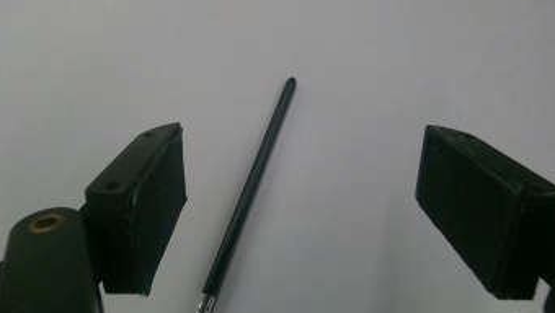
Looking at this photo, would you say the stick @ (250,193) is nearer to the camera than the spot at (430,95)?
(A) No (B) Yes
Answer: B
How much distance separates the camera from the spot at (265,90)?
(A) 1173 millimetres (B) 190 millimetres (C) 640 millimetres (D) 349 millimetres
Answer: B
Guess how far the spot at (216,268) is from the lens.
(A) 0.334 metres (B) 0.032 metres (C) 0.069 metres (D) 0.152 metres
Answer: D
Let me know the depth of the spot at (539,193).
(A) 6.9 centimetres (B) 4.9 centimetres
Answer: A
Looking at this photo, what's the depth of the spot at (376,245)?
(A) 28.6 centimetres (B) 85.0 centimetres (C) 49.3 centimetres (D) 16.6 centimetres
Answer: D
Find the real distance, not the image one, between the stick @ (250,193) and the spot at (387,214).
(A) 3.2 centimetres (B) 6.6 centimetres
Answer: B
